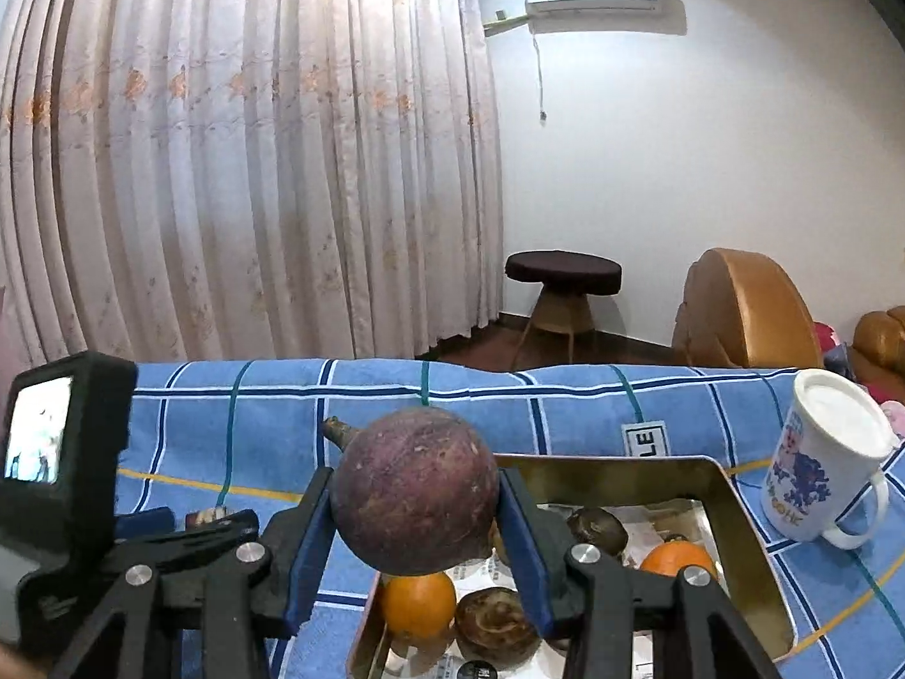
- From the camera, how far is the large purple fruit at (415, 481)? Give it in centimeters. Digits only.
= 9.6
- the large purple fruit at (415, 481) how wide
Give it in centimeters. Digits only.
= 4.7
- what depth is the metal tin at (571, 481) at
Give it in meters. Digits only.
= 0.226
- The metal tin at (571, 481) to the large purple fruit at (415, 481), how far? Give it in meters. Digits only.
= 0.168
